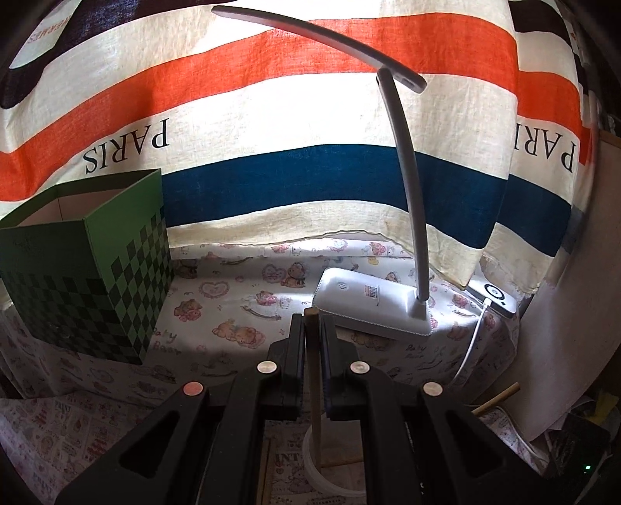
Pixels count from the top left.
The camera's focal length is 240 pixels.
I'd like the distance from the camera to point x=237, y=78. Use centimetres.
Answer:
18.5 centimeters
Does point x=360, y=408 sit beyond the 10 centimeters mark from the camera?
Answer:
no
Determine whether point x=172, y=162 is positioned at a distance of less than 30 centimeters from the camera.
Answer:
yes
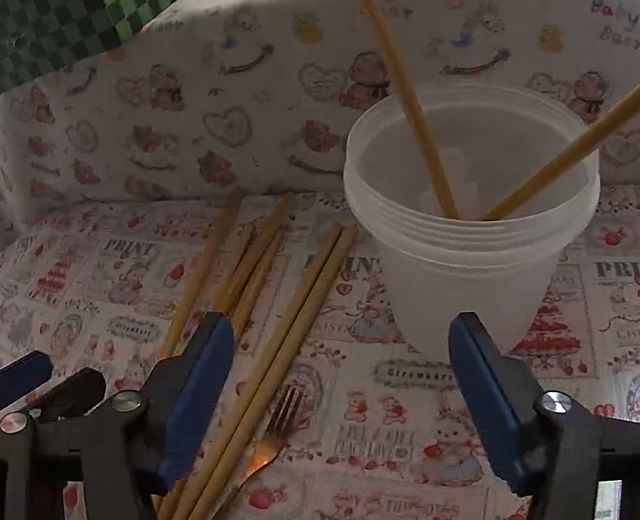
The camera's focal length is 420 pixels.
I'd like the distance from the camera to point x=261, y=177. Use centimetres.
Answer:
29.3 centimeters
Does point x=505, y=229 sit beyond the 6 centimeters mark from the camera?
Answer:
yes
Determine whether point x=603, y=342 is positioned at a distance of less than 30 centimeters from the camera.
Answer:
yes
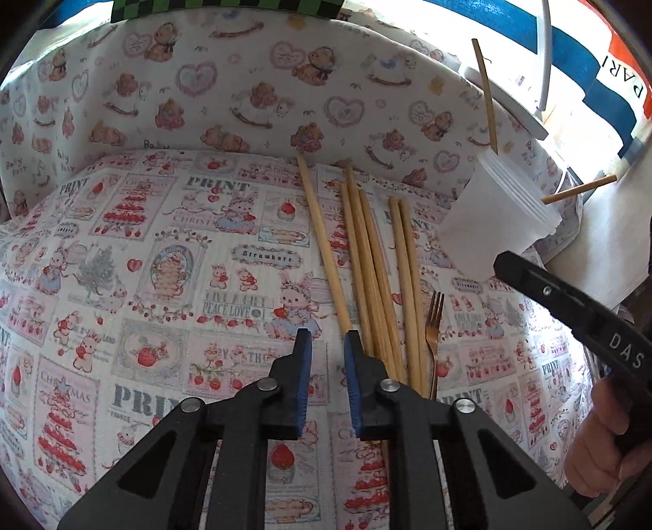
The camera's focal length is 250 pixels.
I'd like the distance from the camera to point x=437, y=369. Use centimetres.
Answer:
14.4 centimeters
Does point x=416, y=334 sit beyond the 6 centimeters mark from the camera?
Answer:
yes
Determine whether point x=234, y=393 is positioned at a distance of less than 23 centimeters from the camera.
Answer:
yes
